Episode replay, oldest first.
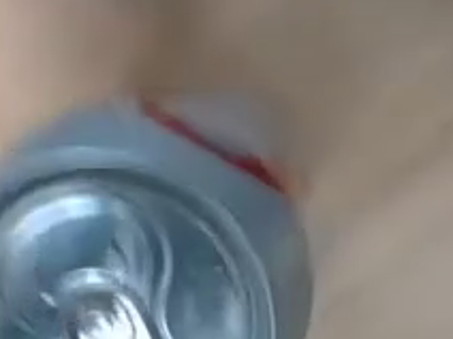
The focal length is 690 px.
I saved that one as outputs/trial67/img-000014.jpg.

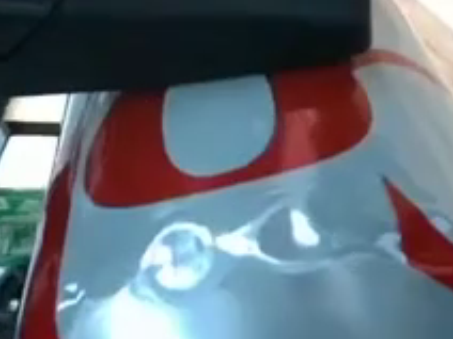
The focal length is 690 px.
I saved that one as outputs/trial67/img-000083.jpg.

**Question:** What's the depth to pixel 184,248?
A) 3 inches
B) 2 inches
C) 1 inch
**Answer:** A) 3 inches

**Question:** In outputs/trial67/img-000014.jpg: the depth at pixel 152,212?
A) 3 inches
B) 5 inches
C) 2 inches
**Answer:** B) 5 inches

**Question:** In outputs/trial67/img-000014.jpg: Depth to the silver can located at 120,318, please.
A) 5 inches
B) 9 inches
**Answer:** A) 5 inches

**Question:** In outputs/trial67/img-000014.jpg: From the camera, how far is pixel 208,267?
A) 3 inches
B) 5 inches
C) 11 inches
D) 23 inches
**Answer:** B) 5 inches

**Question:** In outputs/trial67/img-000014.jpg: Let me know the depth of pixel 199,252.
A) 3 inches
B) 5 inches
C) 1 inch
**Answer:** B) 5 inches

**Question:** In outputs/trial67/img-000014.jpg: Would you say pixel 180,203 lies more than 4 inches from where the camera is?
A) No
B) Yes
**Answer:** B) Yes

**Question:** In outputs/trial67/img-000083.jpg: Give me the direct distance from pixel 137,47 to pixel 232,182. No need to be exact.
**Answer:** 1 inch

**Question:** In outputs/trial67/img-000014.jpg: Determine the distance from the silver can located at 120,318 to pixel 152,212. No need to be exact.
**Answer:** 1 inch

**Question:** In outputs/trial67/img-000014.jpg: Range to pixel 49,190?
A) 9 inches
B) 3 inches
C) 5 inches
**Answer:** C) 5 inches

